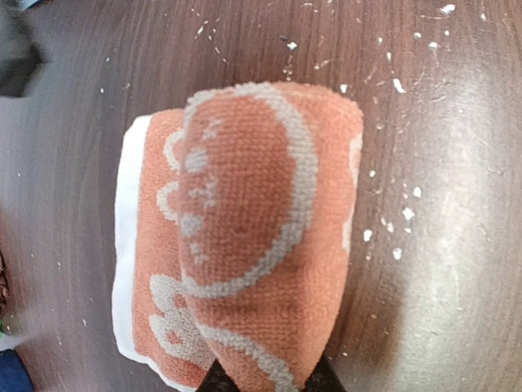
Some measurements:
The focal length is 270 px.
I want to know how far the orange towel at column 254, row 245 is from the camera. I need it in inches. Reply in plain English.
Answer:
About 2.2 inches.
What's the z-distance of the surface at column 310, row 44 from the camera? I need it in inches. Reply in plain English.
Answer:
I'd say 3.9 inches.
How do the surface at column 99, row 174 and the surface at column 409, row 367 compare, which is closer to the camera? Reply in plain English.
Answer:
The surface at column 409, row 367 is closer.
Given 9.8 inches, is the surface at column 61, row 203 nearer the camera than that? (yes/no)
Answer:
yes
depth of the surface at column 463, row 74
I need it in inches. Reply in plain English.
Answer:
It's 3.1 inches away.
